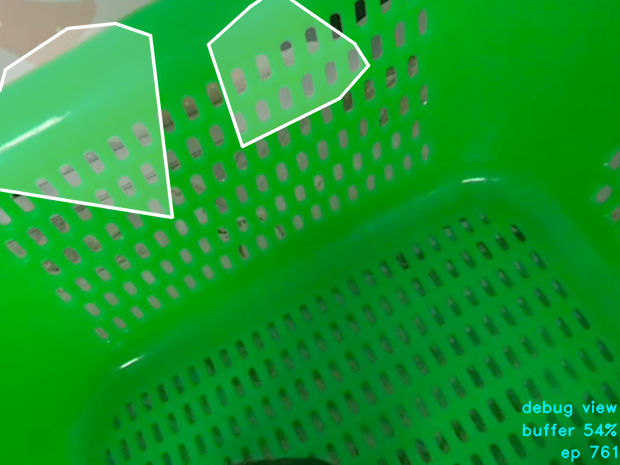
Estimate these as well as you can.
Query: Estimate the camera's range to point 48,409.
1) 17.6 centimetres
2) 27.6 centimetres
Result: 1) 17.6 centimetres
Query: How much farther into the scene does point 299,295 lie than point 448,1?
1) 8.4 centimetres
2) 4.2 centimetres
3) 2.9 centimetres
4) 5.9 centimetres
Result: 2) 4.2 centimetres
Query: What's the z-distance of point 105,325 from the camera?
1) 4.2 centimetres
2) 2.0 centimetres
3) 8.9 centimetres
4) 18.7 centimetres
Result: 4) 18.7 centimetres
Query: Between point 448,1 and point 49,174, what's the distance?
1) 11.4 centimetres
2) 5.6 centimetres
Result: 1) 11.4 centimetres
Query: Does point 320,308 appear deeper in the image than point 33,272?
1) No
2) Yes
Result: 2) Yes
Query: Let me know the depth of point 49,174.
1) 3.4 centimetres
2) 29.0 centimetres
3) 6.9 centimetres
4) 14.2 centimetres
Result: 4) 14.2 centimetres
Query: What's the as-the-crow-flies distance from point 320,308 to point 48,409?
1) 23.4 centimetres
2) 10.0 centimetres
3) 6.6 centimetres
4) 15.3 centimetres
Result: 2) 10.0 centimetres
